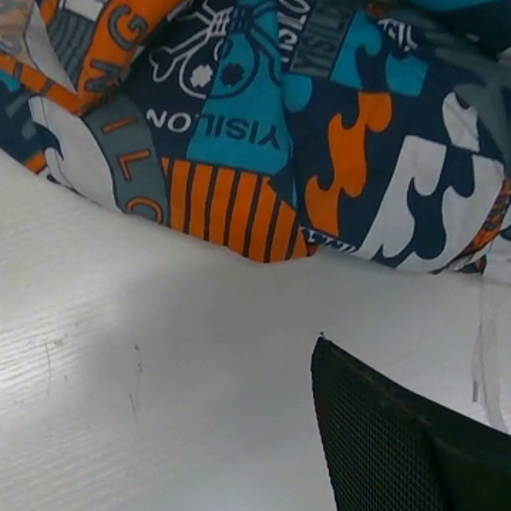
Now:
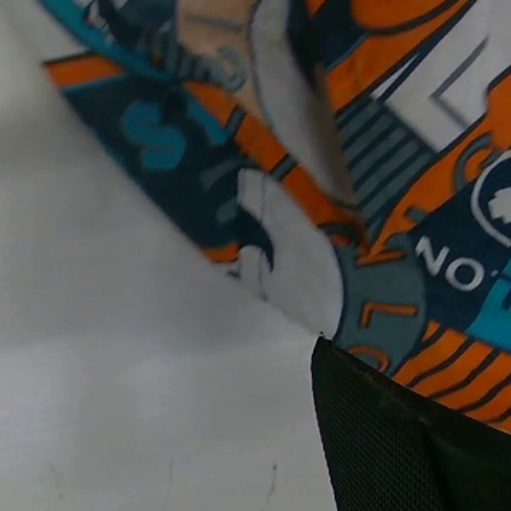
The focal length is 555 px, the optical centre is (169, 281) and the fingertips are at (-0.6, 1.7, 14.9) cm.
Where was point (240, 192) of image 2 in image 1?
[32, 113]
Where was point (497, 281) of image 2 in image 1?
[199, 120]
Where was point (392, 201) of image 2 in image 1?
[81, 59]
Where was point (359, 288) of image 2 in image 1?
[110, 148]
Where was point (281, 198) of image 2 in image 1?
[52, 107]
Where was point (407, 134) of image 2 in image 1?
[78, 18]
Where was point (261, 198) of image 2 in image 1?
[43, 112]
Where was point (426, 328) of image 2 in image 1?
[161, 164]
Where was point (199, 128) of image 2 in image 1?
[1, 83]
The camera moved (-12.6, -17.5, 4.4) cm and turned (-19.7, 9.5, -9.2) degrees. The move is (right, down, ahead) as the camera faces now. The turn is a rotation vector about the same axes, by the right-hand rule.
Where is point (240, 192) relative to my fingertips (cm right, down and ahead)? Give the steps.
Match in image 1: (32, 113)
Lens distortion: small
With the camera's turn undone = (32, 113) rotated by (19.7, -9.5, 9.2) degrees = (-56, -186)
Shift in y = -186 - 192 = -378 px
Pixels from centre = -186 - 281 = -467 px
Depth = (focal length * move down - pixels from centre * move ahead) / shift = (555 * (-17.5) - (-467) * 4.4) / (-378) = (-9712.5 - (-2054.8)) / (-378) = -7657.7 / (-378) = 20.3 cm
Right of the camera = (x - centre x) * depth / focal length = (240 - 169) * 20.3 / 555 = 2.6 cm
Down from the camera = (y - centre y) * depth / focal length = (192 - 281) * 20.3 / 555 = -3.3 cm
Offset = (right, down, depth) - fingertips = (2.6, -3.3, 20.3) - (-0.6, 1.7, 14.9) = (3.2, -5.0, 5.4) cm
Between the fingers? no
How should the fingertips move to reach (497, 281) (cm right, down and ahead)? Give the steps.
Match in image 1: (199, 120)
Lens distortion: small
With the camera's turn undone = (199, 120) rotated by (19.7, -9.5, 9.2) degrees = (151, -119)
Shift in y = -119 - 281 = -400 px
Pixels from centre = -119 - 281 = -400 px
Depth = (focal length * move down - pixels from centre * move ahead) / shift = (555 * (-17.5) - (-400) * 4.4) / (-400) = (-9712.5 - (-1760)) / (-400) = -7952.5 / (-400) = 19.9 cm
Right of the camera = (x - centre x) * depth / focal length = (497 - 169) * 19.9 / 555 = 11.8 cm
Down from the camera = (y - centre y) * depth / focal length = (281 - 281) * 19.9 / 555 = 0.0 cm
Offset = (right, down, depth) - fingertips = (11.8, 0.0, 19.9) - (-0.6, 1.7, 14.9) = (12.4, -1.7, 5.0) cm
Between the fingers? no
